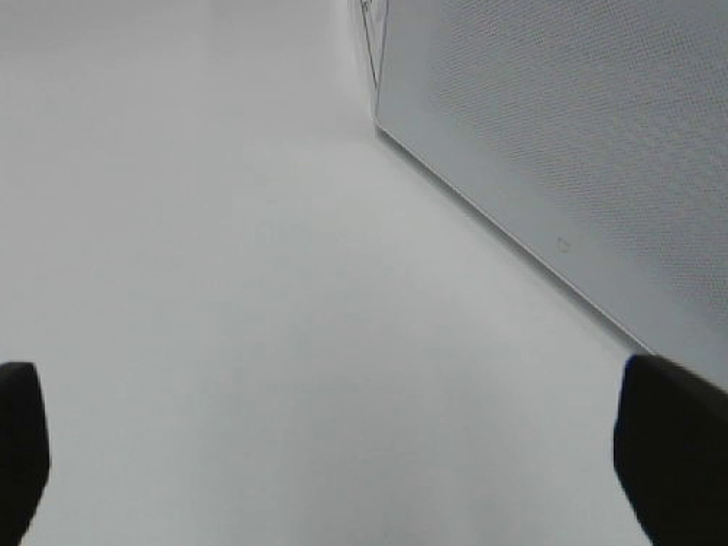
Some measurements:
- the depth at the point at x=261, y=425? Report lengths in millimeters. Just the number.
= 369
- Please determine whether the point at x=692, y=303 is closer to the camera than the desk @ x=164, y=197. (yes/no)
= yes
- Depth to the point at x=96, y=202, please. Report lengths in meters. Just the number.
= 0.464
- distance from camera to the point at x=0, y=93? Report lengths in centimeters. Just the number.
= 53.0
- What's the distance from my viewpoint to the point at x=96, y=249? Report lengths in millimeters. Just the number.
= 438
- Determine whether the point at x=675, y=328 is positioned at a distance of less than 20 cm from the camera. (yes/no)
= no
